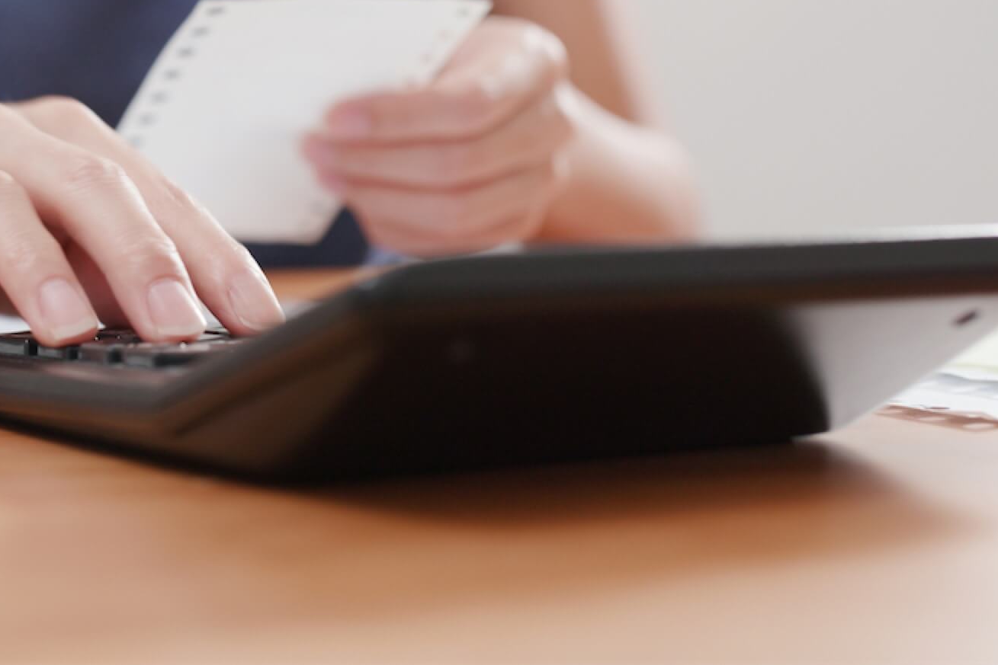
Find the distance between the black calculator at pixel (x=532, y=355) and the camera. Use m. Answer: Around 0.29 m.
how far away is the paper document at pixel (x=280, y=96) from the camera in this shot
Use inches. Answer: Close to 20 in.
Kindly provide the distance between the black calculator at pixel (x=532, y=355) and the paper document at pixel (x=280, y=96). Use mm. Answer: Somewhere around 216 mm.
